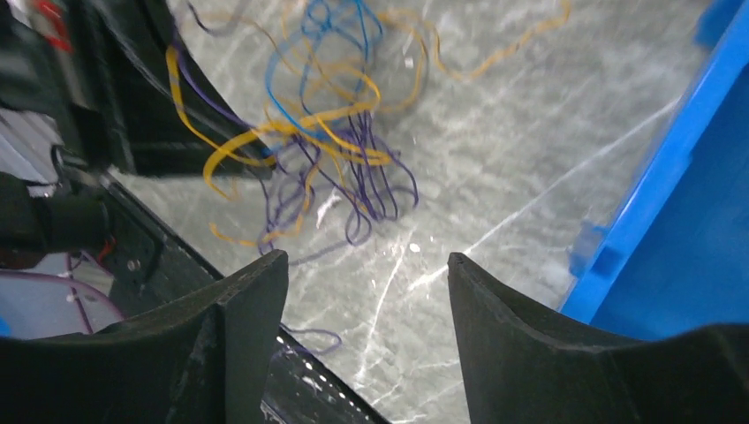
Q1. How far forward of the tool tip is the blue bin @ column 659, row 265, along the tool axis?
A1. 41 millimeters

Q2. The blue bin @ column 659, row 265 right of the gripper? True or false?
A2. true

